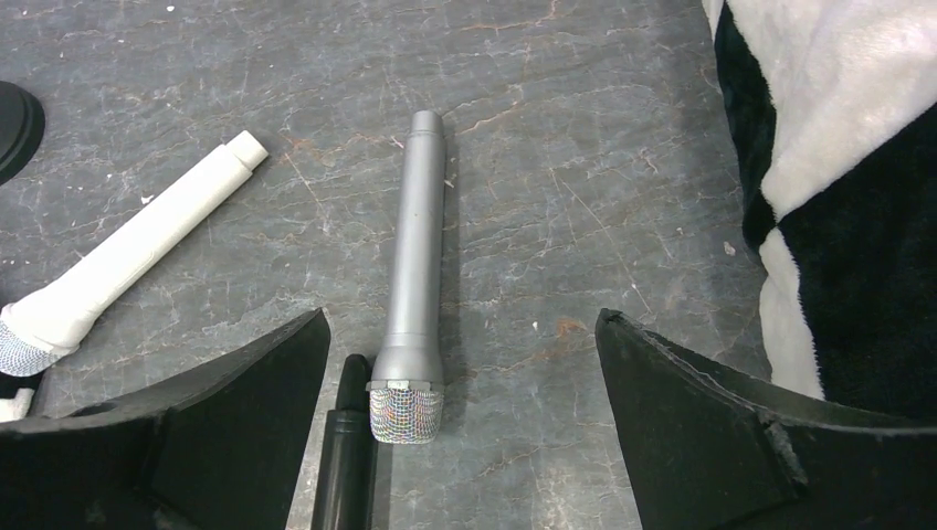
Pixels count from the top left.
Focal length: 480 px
Which of the white plastic stick microphone at <404, 385> and the glossy black microphone at <349, 444> is closer to the fingertips of the robot arm? the white plastic stick microphone
